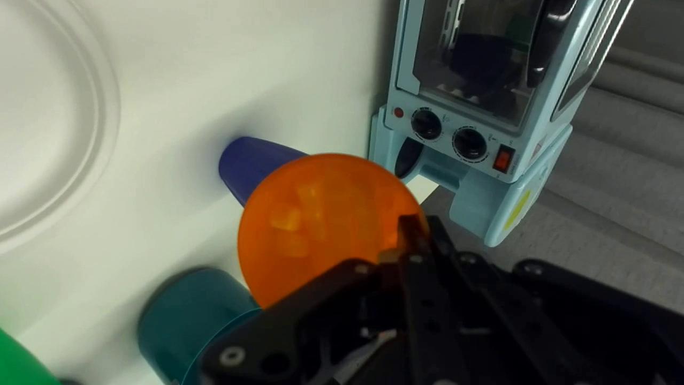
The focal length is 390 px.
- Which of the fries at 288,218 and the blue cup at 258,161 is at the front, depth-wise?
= fries
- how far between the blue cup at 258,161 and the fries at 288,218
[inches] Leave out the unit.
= 6.5
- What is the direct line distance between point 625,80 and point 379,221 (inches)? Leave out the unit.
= 69.4
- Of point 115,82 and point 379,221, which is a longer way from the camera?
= point 115,82
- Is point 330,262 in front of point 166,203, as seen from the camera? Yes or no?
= Yes
